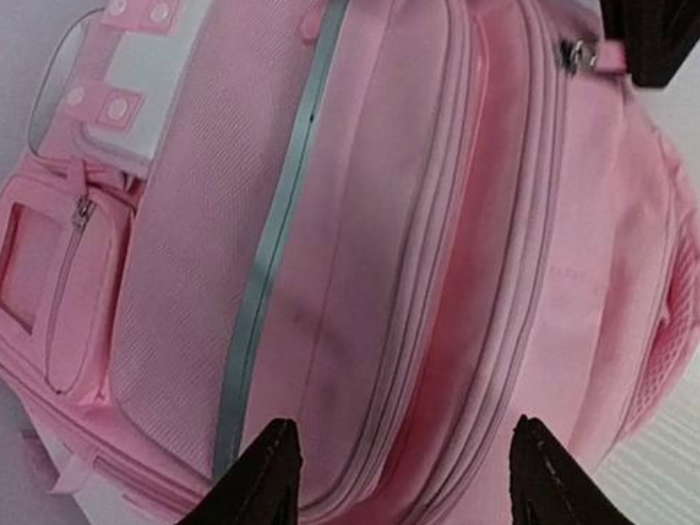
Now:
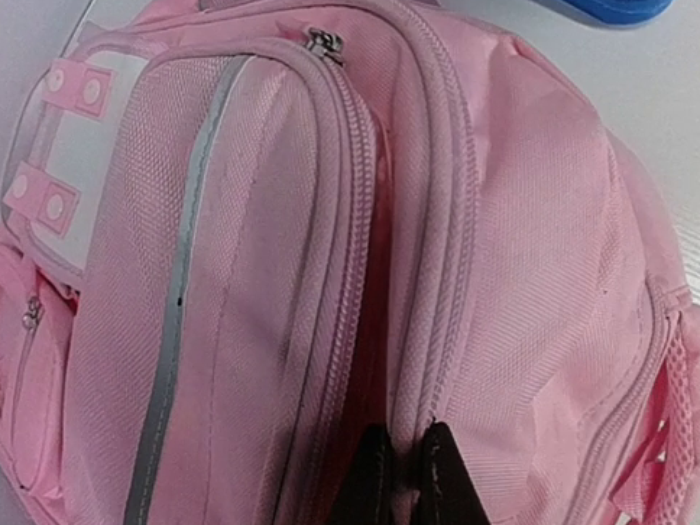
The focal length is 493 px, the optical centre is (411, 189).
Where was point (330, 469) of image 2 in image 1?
moved
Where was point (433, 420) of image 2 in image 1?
moved
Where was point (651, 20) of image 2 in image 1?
out of view
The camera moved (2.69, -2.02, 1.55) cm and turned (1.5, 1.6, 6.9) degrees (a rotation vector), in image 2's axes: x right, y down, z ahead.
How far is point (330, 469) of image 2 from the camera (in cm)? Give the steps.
In image 1: it moved, so can't triangulate
Depth by eye: about 9.1 cm
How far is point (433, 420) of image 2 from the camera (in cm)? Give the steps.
In image 1: it moved, so can't triangulate
Depth by eye: about 8.3 cm
